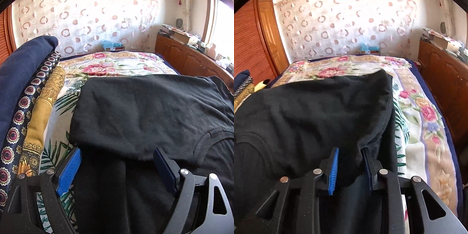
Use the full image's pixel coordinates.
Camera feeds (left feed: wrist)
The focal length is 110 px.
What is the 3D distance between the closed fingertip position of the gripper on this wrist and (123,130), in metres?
0.027

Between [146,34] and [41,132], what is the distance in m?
2.087

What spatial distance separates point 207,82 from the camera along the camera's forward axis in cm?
24.7

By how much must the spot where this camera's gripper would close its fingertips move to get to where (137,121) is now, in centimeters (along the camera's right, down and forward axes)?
(2.8, -3.3, 2.2)

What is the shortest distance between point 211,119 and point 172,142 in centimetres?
12.7

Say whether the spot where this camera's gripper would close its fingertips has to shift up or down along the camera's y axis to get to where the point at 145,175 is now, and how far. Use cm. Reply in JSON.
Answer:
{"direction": "down", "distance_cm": 2.3}

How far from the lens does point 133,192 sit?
93mm

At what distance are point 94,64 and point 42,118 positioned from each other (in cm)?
92.6

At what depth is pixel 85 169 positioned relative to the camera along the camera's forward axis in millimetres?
107

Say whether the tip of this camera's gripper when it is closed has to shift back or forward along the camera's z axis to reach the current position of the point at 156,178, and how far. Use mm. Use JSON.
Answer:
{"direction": "back", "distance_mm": 26}

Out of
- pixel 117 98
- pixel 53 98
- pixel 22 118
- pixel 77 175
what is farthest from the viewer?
pixel 117 98

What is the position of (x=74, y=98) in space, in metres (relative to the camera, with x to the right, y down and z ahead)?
(-0.074, -0.032, 0.186)

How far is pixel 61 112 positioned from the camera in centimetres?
16.6

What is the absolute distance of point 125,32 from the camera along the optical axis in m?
1.424

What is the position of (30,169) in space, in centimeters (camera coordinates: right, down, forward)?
(-8.4, 5.0, 7.5)

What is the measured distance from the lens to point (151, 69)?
898mm

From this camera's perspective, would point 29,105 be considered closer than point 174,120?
Yes

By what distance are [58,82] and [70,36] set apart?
5.562 ft

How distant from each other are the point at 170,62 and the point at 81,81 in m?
1.521

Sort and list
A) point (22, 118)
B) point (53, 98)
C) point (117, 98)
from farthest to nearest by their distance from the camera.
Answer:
point (117, 98) > point (53, 98) > point (22, 118)

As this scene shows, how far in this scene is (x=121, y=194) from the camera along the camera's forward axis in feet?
0.297

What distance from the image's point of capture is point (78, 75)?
2.426 ft

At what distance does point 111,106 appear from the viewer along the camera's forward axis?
16.5 centimetres

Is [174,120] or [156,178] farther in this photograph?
[174,120]

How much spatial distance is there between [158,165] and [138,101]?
112 mm

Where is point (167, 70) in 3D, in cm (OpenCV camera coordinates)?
(48.0, -45.2, 92.3)
